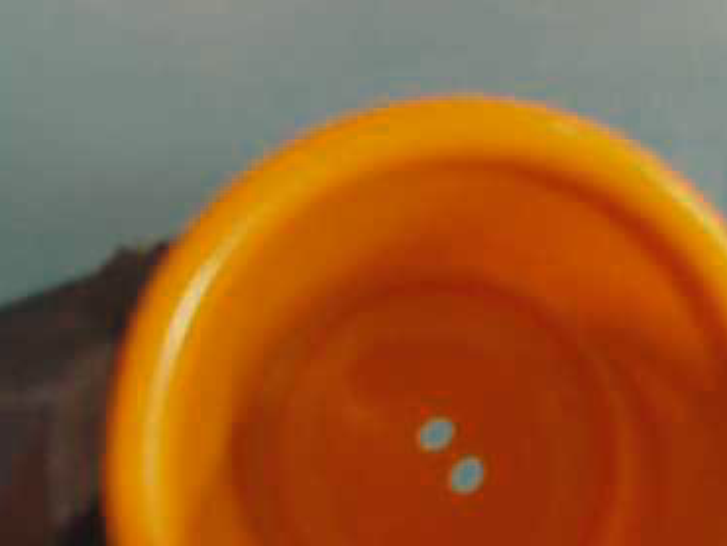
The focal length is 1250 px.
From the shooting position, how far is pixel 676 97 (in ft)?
0.84

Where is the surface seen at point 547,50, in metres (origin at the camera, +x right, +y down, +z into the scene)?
(0.038, -0.047, 0.258)

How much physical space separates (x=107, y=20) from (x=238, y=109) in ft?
0.11

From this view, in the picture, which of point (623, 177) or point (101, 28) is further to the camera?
point (101, 28)

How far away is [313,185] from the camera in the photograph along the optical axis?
4.46 inches

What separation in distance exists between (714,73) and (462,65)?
53mm

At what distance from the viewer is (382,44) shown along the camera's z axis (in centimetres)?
25.8

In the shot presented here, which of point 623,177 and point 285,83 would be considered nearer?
point 623,177

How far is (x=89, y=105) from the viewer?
0.26 meters

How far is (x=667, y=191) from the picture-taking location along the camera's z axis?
0.11m

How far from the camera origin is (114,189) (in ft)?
0.82

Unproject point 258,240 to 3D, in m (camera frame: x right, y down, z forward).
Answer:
(-0.009, -0.003, 0.113)

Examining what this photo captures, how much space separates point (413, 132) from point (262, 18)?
15.2 cm

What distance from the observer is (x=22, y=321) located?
0.11 metres

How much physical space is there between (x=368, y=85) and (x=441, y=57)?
1.6 cm

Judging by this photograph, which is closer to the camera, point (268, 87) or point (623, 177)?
point (623, 177)

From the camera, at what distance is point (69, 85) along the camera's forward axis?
0.838ft
